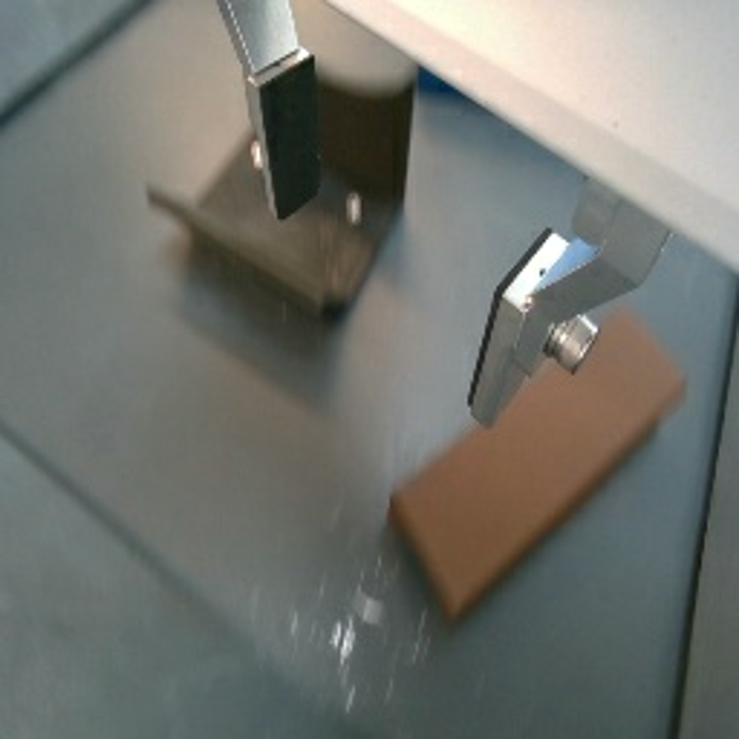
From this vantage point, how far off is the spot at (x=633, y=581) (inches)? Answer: About 8.5 in.
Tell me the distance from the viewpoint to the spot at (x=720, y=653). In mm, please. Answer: Around 190 mm.
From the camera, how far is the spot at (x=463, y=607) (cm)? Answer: 18.7 cm.
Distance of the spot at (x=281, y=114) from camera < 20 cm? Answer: Yes.
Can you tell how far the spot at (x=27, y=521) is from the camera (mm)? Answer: Depth: 199 mm.
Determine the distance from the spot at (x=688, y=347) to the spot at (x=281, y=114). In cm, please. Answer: It comes to 26.0 cm.
